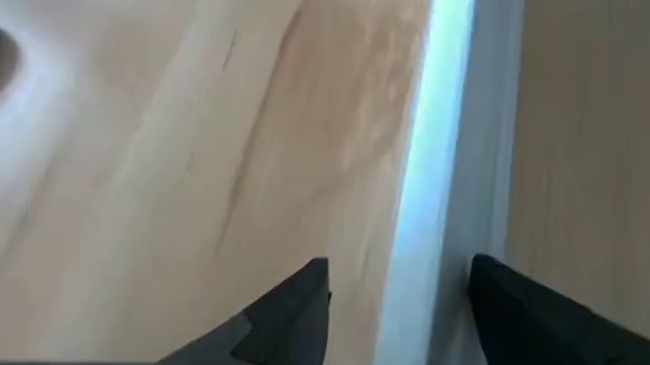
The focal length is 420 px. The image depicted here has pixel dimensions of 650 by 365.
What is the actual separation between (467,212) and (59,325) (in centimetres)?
12.5

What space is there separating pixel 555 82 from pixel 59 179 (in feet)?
0.561

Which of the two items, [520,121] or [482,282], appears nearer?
[482,282]

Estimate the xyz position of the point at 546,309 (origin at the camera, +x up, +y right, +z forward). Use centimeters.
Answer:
(-2.3, 4.0, 7.0)

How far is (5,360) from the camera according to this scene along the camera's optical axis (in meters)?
0.126

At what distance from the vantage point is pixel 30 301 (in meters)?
0.133

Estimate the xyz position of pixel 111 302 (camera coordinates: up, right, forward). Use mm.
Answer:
(-36, -64, 128)

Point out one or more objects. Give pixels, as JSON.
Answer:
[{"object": "strip", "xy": [442, 213]}]

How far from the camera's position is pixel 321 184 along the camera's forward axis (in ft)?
0.435

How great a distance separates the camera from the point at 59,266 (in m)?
0.136

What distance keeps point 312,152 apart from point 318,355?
0.226 ft

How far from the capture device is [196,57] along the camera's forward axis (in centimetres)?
16.4

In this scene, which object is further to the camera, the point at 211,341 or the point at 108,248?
the point at 108,248

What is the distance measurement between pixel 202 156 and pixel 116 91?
0.157 ft

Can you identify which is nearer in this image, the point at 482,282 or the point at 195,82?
the point at 482,282

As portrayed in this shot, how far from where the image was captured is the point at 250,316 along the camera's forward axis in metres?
0.071

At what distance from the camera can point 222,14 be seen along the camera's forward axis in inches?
6.76

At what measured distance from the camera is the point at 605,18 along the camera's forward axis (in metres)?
0.141
